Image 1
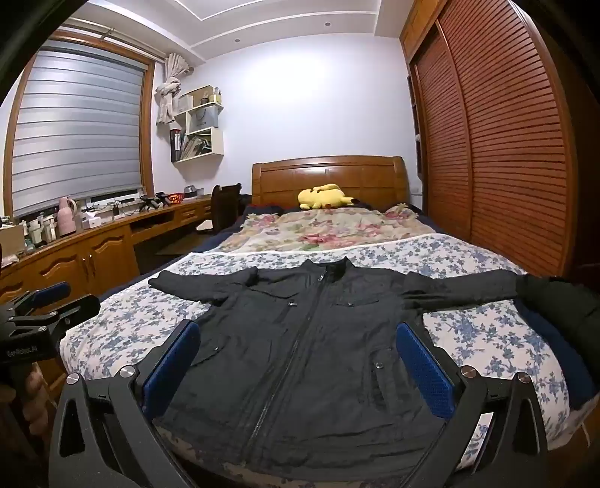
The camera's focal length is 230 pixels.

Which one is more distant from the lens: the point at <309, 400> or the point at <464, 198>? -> The point at <464, 198>
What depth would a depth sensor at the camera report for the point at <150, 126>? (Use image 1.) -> 1.62 m
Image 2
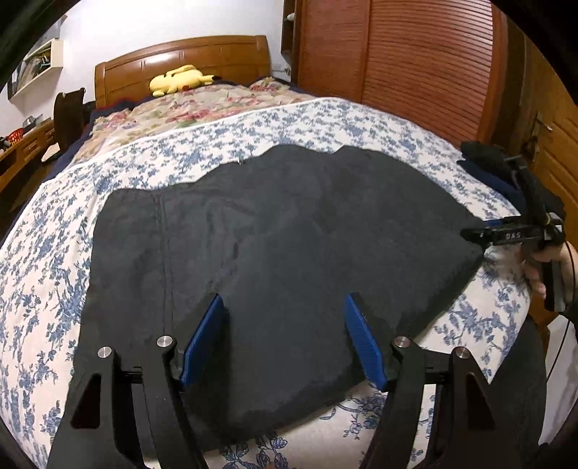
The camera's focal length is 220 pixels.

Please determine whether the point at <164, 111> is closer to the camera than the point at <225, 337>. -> No
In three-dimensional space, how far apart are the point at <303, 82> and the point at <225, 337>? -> 1.64 m
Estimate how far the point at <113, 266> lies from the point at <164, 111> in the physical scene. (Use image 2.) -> 1.12 m
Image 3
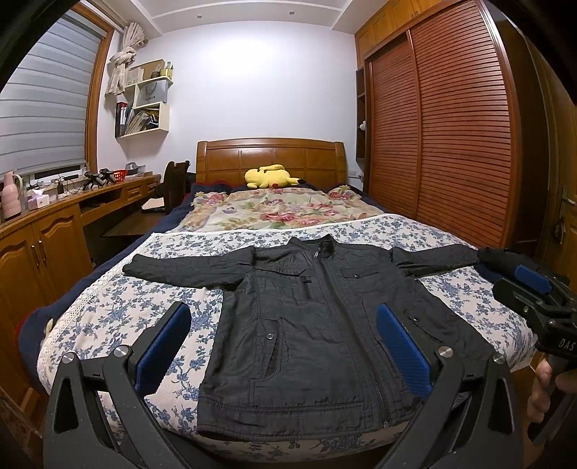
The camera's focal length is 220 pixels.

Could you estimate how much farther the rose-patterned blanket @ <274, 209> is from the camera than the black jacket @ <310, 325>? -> 0.99 m
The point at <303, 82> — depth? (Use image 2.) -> 1.25 m
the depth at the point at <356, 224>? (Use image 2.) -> 0.20 m
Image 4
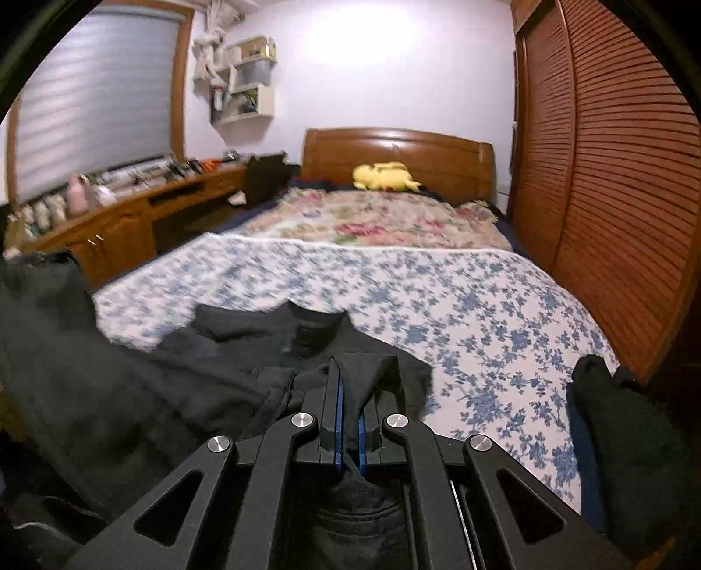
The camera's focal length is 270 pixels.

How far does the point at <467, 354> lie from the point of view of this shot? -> 0.40 m
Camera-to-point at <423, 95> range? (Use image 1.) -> 1.27 m
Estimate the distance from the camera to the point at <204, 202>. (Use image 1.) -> 2.00 m
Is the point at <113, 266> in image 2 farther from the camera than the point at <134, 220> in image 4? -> No
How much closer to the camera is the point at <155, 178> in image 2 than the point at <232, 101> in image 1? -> 1.58 m
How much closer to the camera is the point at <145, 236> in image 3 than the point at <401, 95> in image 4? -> 0.72 m
